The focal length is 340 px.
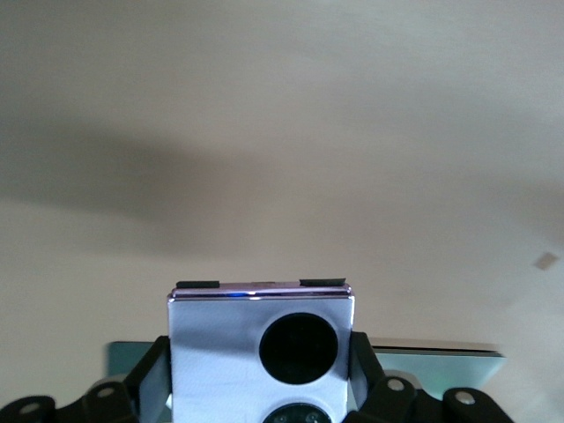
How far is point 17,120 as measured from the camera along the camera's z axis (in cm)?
22.8

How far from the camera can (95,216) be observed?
0.905ft

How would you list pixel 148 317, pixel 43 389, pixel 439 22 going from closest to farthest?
pixel 439 22 → pixel 148 317 → pixel 43 389

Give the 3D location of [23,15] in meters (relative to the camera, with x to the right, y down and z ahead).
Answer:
(-0.153, -0.117, 0.200)

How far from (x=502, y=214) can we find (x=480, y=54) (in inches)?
7.16

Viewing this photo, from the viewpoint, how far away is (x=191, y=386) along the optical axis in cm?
13.8

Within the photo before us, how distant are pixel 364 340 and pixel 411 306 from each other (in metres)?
0.313

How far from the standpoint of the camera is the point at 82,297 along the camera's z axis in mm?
317

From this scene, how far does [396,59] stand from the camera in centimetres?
25.6

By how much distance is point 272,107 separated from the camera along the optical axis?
0.258 metres

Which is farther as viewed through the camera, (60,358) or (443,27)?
(60,358)

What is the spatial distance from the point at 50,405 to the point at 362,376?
0.327 feet

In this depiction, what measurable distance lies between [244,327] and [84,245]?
0.716ft

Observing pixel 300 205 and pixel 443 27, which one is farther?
pixel 300 205

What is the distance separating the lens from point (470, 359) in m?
0.503

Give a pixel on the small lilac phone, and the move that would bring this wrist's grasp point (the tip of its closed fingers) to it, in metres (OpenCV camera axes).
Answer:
(221, 353), offset (-0.015, -0.007, -0.028)

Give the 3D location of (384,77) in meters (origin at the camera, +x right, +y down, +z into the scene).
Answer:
(0.077, -0.106, 0.262)

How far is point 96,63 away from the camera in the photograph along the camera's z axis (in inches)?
8.63
